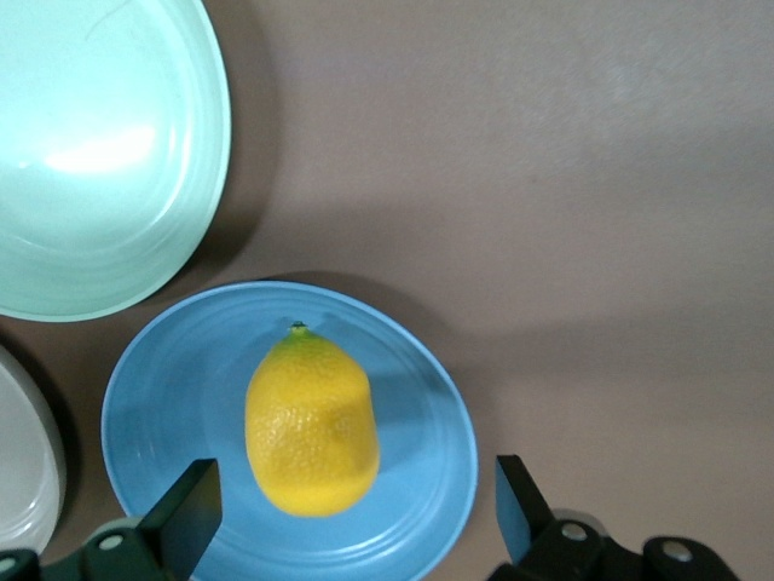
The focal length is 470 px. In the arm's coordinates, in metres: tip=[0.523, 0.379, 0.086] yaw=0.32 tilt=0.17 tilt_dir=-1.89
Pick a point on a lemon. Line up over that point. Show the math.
Lemon: at (311, 420)
Spot straight below the gripper: (374, 405)
Gap right in the image: about -0.022 m
Gap up in the image: about 0.004 m
Image right, in the arm's axes = (cos(yaw), sin(yaw)) = (cos(0.32), sin(0.32)) = (0.949, 0.315)
Image up, in the arm's axes = (-sin(yaw), cos(yaw)) = (-0.315, 0.949)
Move = gap right * image right + gap up * image up = -0.022 * (0.949, 0.315) + 0.004 * (-0.315, 0.949) = (-0.022, -0.003) m
Goal = tip + move = (0.523, 0.379) + (-0.022, -0.003) = (0.501, 0.376) m
Distance to move = sqrt((-0.022)^2 + (-0.003)^2) = 0.022 m
Lined up already (within 0.02 m)? 0.022 >= 0.02, so no
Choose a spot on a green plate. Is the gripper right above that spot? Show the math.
Green plate: at (96, 145)
Spot straight below the gripper: (374, 405)
Gap right in the image: about -0.137 m
Gap up in the image: about 0.113 m
Image right, in the arm's axes = (cos(yaw), sin(yaw)) = (cos(0.32), sin(0.32)) = (0.949, 0.315)
Image up, in the arm's axes = (-sin(yaw), cos(yaw)) = (-0.315, 0.949)
Move = gap right * image right + gap up * image up = -0.137 * (0.949, 0.315) + 0.113 * (-0.315, 0.949) = (-0.166, 0.064) m
Goal = tip + move = (0.523, 0.379) + (-0.166, 0.064) = (0.357, 0.443) m
Distance to move = sqrt((-0.166)^2 + 0.064^2) = 0.178 m
Lined up (within 0.02 m)? 0.178 >= 0.02, so no
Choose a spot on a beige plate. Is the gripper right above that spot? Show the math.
Beige plate: at (26, 472)
Spot straight below the gripper: (374, 405)
Gap right in the image: about -0.216 m
Gap up in the image: about -0.072 m
Image right, in the arm's axes = (cos(yaw), sin(yaw)) = (cos(0.32), sin(0.32)) = (0.949, 0.315)
Image up, in the arm's axes = (-sin(yaw), cos(yaw)) = (-0.315, 0.949)
Move = gap right * image right + gap up * image up = -0.216 * (0.949, 0.315) + (-0.072) * (-0.315, 0.949) = (-0.182, -0.136) m
Goal = tip + move = (0.523, 0.379) + (-0.182, -0.136) = (0.341, 0.243) m
Distance to move = sqrt((-0.182)^2 + (-0.136)^2) = 0.227 m
Lined up (within 0.02 m)? 0.227 >= 0.02, so no
